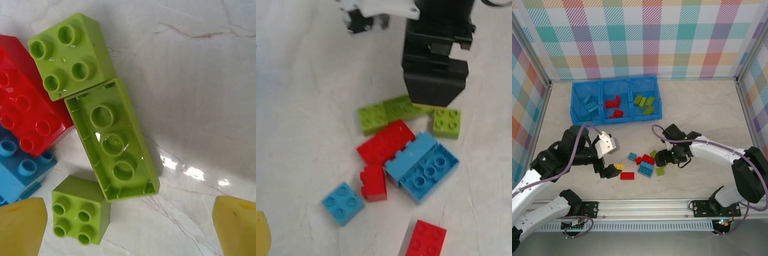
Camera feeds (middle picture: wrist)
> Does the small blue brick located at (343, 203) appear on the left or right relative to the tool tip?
Left
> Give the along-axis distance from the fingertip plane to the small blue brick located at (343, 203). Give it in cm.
Approx. 17.5 cm
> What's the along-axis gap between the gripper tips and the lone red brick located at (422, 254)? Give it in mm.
Approx. 134 mm
